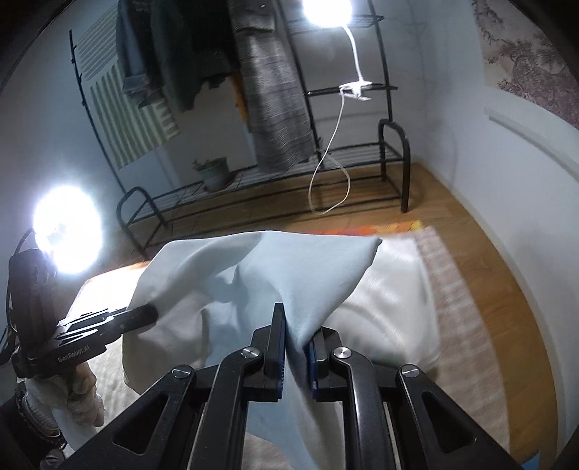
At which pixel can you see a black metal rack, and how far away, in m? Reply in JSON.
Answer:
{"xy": [405, 180], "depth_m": 0.787}

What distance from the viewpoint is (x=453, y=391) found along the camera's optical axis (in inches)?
6.67

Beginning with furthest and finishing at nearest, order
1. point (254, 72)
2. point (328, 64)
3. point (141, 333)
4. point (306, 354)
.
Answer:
point (328, 64), point (254, 72), point (141, 333), point (306, 354)

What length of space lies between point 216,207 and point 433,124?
133.4 centimetres

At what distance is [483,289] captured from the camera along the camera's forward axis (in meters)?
0.535

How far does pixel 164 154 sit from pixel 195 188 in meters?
0.437

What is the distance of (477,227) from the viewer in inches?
28.17

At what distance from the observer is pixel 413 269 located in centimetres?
25.1

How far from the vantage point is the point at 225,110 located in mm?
1040

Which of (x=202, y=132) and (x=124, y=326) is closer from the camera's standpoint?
(x=124, y=326)

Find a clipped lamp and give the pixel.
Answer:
(327, 11)

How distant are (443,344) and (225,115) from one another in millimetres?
1333

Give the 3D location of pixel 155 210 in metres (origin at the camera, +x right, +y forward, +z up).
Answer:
(-0.860, 1.228, 0.246)

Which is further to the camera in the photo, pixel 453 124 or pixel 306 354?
pixel 453 124

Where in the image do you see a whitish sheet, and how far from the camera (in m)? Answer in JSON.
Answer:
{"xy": [391, 307], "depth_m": 0.234}

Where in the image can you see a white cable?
(333, 162)

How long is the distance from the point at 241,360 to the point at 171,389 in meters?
0.028

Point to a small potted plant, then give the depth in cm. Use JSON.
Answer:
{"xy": [214, 173], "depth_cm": 89.2}

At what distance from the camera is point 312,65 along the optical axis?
855 mm

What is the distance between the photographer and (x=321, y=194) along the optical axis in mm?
1100

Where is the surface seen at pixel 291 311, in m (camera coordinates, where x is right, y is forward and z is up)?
(0.000, 0.110, -0.031)

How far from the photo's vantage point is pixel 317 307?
0.346 feet

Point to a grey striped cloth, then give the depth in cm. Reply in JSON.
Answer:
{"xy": [274, 108], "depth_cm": 57.4}
